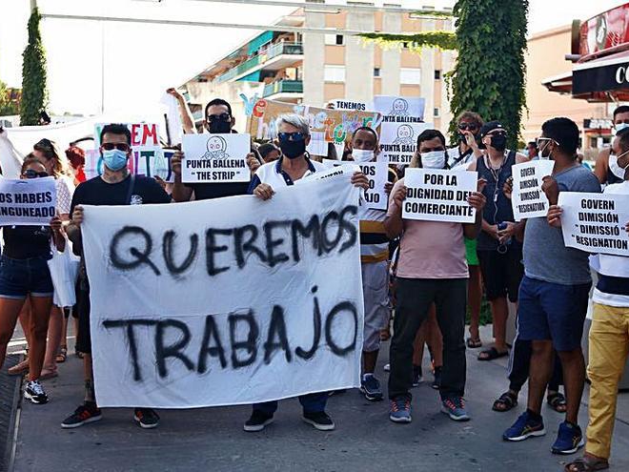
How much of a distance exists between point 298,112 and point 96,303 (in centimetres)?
545

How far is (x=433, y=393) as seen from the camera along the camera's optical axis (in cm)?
724

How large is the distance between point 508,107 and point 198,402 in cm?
577

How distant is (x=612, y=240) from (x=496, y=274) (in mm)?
2844

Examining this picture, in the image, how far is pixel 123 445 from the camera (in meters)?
5.91

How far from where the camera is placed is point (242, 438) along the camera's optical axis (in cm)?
608

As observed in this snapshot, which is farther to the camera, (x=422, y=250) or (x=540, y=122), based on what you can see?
(x=540, y=122)

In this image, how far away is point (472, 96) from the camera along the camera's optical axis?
10534 millimetres

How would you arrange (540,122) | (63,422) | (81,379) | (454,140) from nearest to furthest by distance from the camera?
(63,422) → (81,379) → (454,140) → (540,122)

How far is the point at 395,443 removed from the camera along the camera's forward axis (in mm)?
5974

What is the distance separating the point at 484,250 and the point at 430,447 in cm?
250

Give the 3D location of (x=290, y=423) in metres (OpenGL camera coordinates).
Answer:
(-0.16, -1.26, -6.42)

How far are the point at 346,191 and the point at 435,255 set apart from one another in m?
0.73

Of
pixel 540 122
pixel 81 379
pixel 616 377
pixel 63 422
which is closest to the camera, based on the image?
pixel 616 377

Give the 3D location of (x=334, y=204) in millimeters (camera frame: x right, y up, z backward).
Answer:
(137, 211, -6404)

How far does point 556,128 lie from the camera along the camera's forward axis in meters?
5.83

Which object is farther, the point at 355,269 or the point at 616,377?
the point at 355,269

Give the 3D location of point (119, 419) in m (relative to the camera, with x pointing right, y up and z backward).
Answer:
(-1.33, -1.25, -6.51)

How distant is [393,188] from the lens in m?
6.58

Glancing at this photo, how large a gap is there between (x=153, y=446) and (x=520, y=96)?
6422 millimetres

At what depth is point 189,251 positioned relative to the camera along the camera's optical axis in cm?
623

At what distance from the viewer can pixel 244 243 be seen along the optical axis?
248 inches

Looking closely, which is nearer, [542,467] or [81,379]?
[542,467]
